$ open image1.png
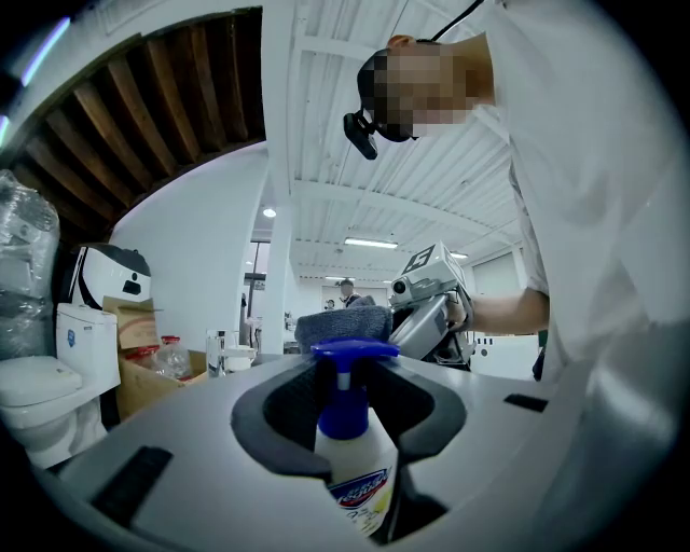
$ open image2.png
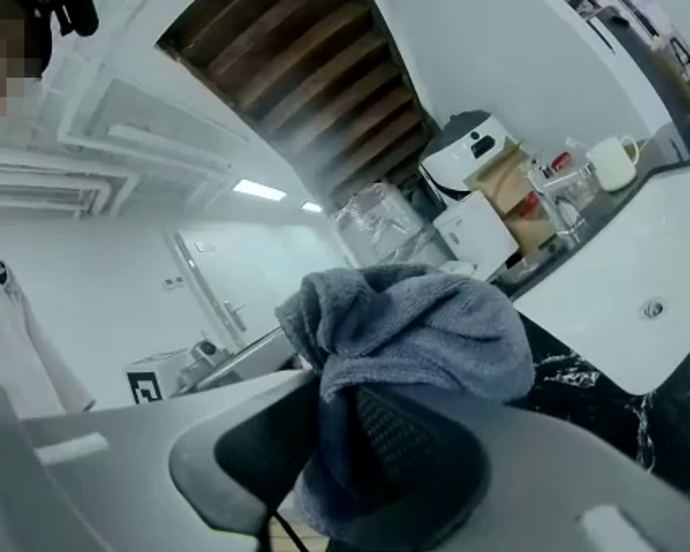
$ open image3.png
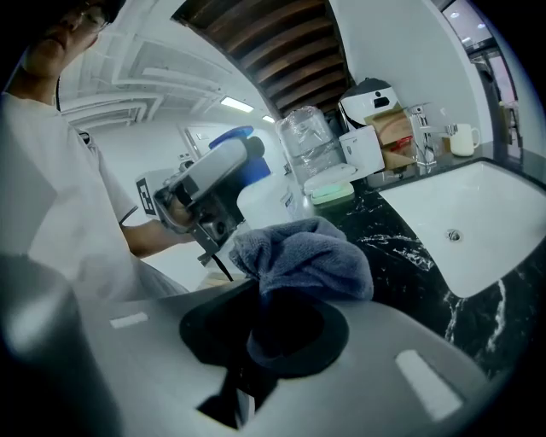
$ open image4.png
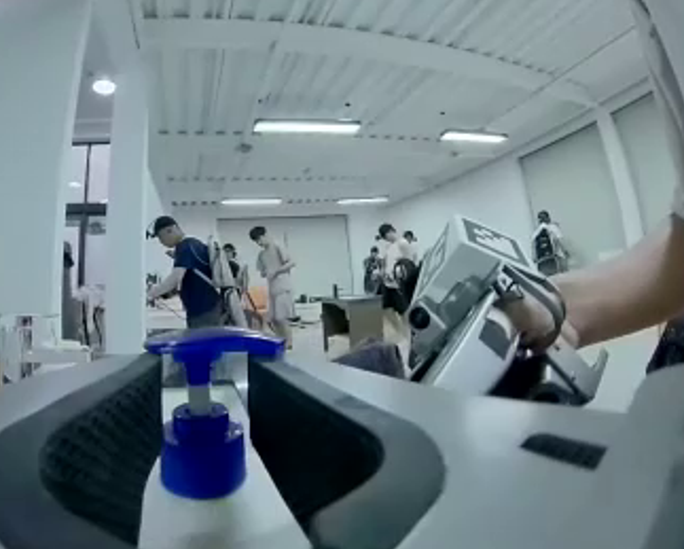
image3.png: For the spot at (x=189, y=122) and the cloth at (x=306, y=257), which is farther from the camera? spot at (x=189, y=122)
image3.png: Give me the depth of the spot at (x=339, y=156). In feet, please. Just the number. 3.7
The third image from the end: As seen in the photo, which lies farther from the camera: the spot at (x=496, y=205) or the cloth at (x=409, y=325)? spot at (x=496, y=205)
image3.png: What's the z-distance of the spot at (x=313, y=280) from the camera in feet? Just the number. 0.3
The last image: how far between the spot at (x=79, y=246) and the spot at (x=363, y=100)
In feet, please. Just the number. 19.7
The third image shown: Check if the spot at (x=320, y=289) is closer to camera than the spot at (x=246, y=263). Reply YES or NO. YES
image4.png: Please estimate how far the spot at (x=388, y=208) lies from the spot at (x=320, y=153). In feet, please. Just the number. 6.1
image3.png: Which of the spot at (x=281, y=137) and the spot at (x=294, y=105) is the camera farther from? spot at (x=294, y=105)
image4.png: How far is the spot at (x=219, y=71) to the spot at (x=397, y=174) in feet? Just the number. 11.3
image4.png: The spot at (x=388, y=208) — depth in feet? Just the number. 18.9
